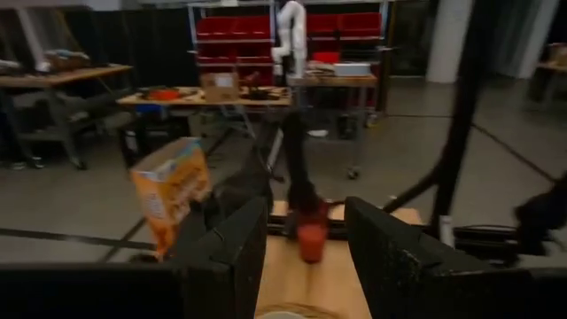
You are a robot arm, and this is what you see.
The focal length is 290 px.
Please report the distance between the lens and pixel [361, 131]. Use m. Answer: 2.74
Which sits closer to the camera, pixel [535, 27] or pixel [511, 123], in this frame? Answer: pixel [511, 123]
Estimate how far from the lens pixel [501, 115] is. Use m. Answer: 4.75
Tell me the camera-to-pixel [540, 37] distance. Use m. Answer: 5.47
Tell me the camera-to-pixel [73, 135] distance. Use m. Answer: 3.55
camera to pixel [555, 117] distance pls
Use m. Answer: 4.59
